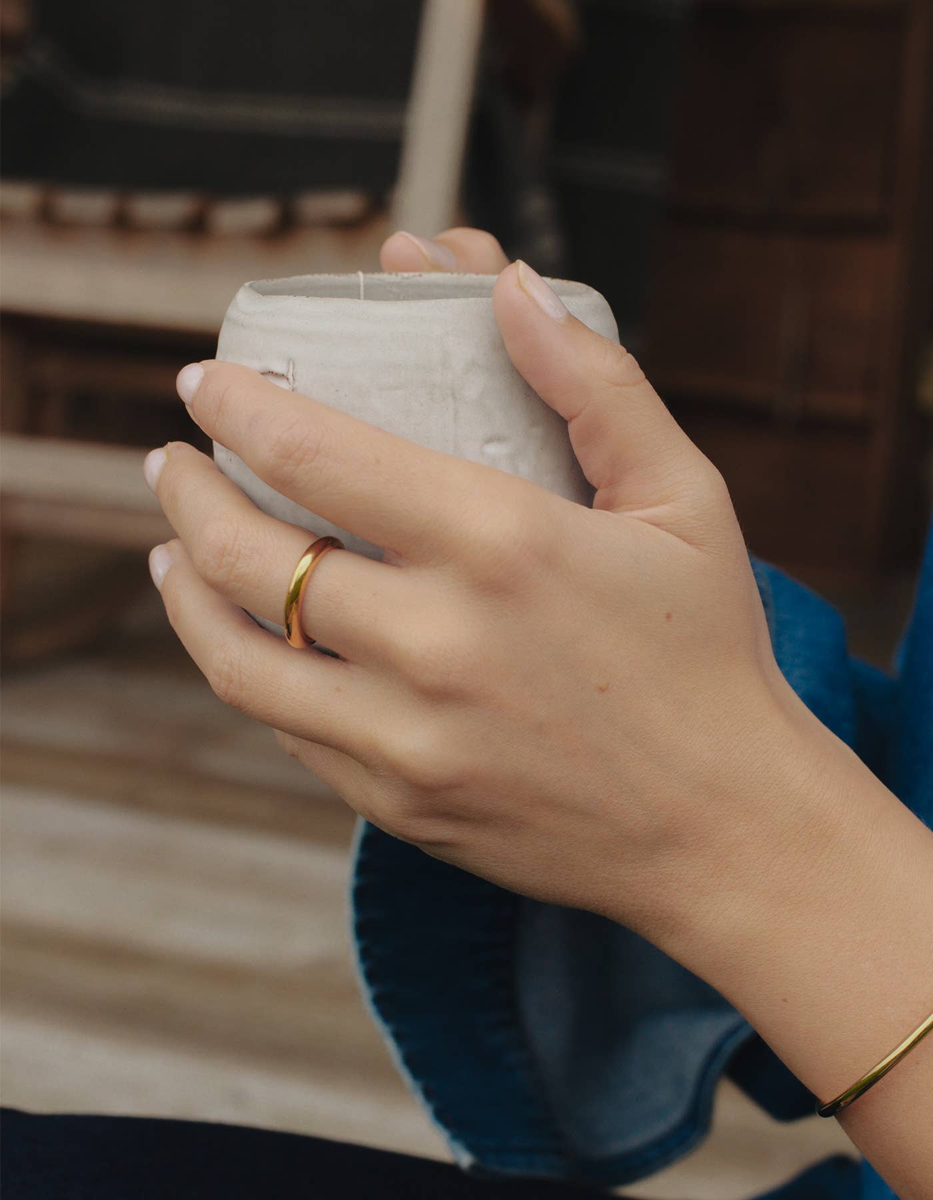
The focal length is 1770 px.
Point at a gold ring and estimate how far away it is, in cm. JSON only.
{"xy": [301, 588], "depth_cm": 34.5}
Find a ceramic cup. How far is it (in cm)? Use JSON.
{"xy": [404, 371], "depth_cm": 35.0}
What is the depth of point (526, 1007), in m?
0.501
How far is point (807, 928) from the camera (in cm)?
35.1
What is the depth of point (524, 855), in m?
0.357
